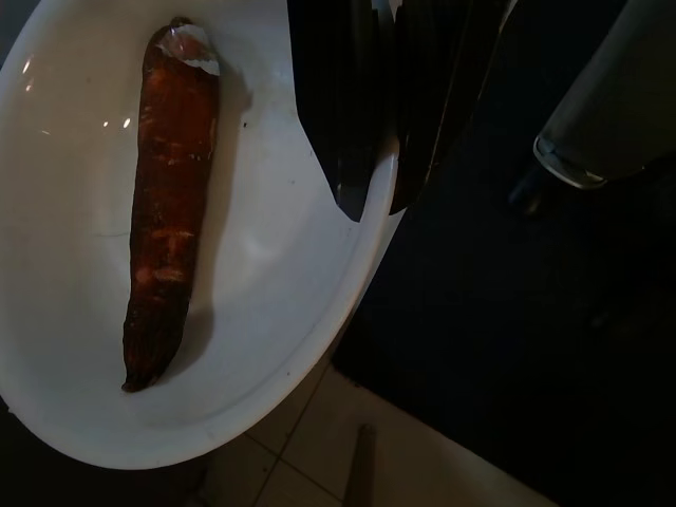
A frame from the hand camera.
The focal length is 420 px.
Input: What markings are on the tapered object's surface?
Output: It has lighter scuffed streaks across its surface and a pale patch near the top end.
Input: How far is the long orange carrot at (164, 211) from me, looking through this camera?
Output: 13.9 centimeters
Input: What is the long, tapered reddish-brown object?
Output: It looks like a root vegetable, such as a cassava or sweet potato.
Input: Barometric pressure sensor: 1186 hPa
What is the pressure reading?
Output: 1186 hPa
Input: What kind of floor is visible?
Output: A light tiled floor
